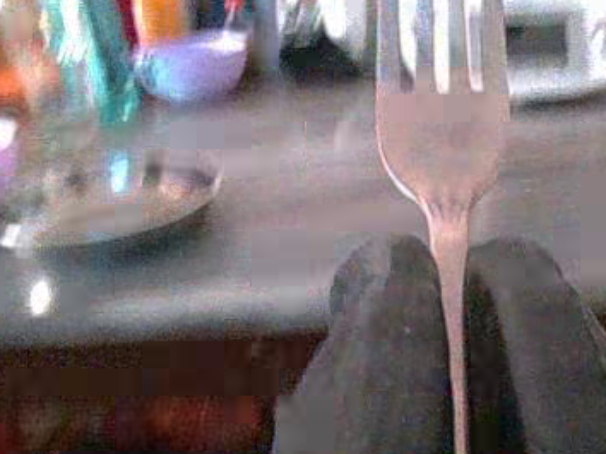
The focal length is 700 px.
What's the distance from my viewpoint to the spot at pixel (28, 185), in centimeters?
51.5 cm

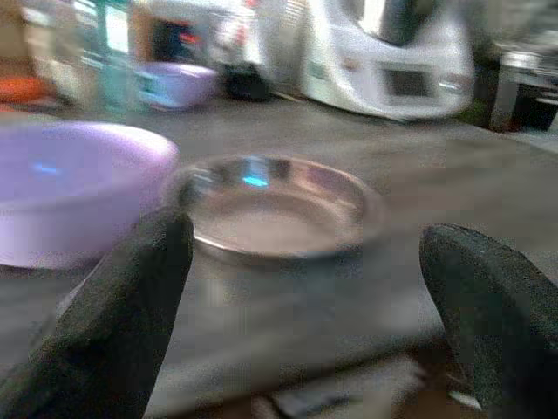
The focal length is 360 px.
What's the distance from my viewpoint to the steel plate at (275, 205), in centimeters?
29.2 cm

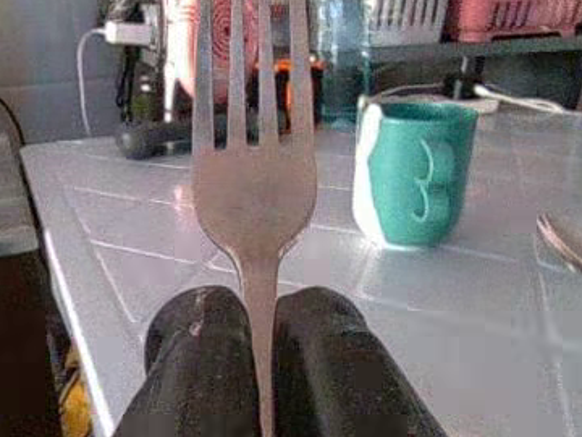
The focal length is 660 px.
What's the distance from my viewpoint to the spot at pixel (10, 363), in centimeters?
55.3 cm

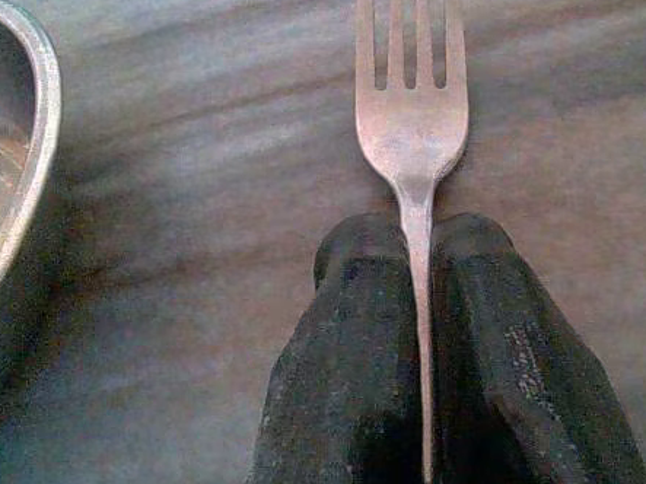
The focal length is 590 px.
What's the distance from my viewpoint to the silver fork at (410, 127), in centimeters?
11.7 cm

